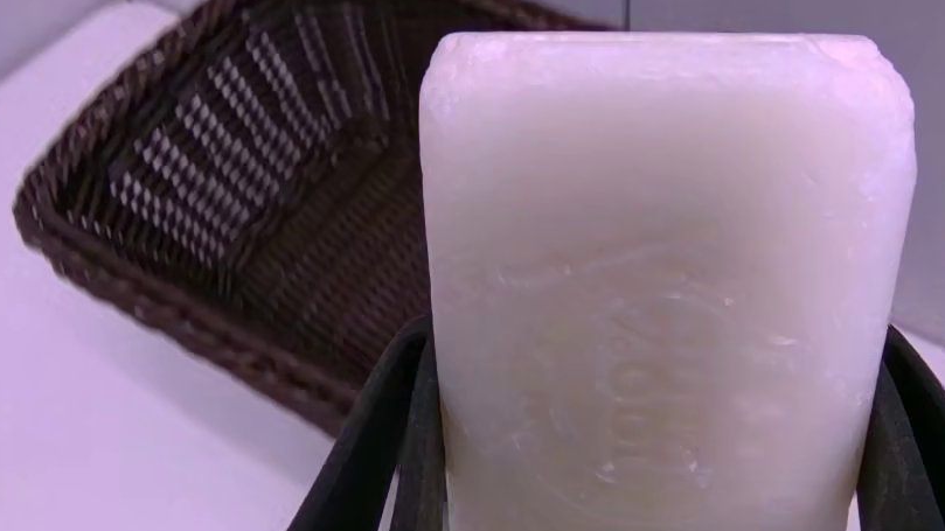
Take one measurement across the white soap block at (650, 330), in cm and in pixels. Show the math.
Physical span ≈ 6.0 cm
Endpoints: (436, 330), (884, 330)
Span in pixels = 884 − 436 = 448 px
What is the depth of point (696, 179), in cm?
9.0
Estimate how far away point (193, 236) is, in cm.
36.0
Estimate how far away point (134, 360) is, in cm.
37.7
